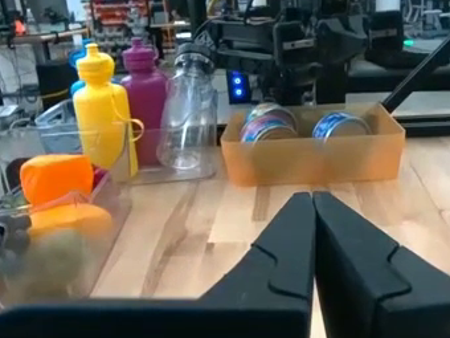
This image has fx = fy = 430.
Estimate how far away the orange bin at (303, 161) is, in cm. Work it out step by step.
Actual span ~ 24.6 cm
Opposite edges: (221, 146), (404, 142)
Apparent span = sqrt((404 - 221)**2 + (146 - 142)**2) = 183 px
Distance = focal length * actual span / apparent span = 430 * 24.6 / 183 = 57.8 cm
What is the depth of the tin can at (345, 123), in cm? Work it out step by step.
Actual span ~ 7.1 cm
Opposite edges: (316, 126), (366, 122)
Apparent span = sqrt((366 - 316)**2 + (126 - 122)**2) = 50 px
Distance = focal length * actual span / apparent span = 430 * 7.1 / 50 = 61.1 cm
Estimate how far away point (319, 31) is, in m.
0.587
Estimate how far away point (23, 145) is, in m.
0.612
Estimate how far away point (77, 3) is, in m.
5.051
